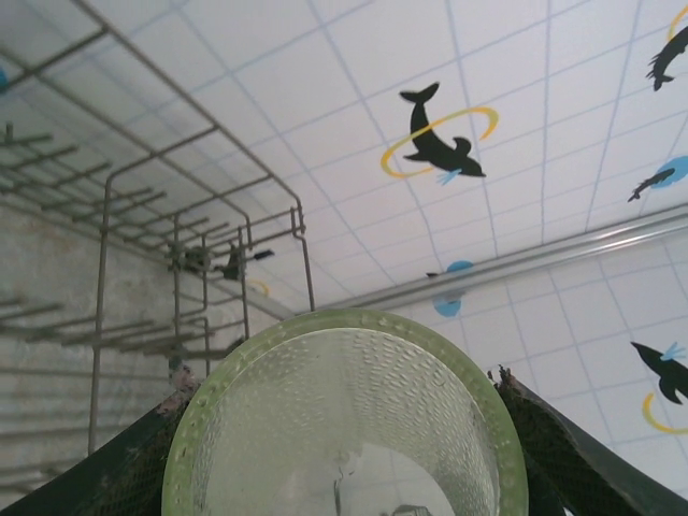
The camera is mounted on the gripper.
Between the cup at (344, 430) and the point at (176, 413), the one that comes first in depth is the point at (176, 413).
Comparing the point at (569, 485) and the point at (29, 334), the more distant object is the point at (29, 334).
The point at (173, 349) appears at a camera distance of 16.2 inches.
